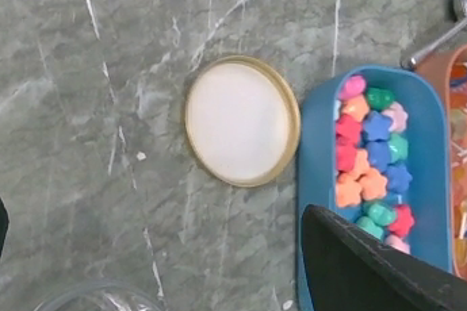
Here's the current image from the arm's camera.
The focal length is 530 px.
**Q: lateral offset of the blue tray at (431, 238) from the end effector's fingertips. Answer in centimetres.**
right by 18.3 cm

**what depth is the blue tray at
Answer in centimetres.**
36.3 cm

